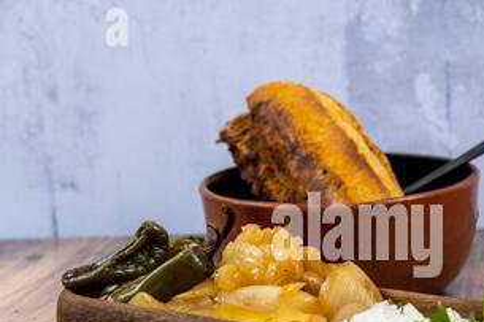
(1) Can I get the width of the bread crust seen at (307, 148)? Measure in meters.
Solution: 0.063 meters.
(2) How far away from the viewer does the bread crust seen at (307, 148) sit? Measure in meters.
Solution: 0.987 meters.
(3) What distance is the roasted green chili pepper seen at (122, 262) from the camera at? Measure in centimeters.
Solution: 92.4 centimeters.
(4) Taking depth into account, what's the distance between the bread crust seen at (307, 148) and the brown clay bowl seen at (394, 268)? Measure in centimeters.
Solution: 8.3 centimeters.
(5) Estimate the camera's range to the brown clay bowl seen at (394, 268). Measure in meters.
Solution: 0.969 meters.
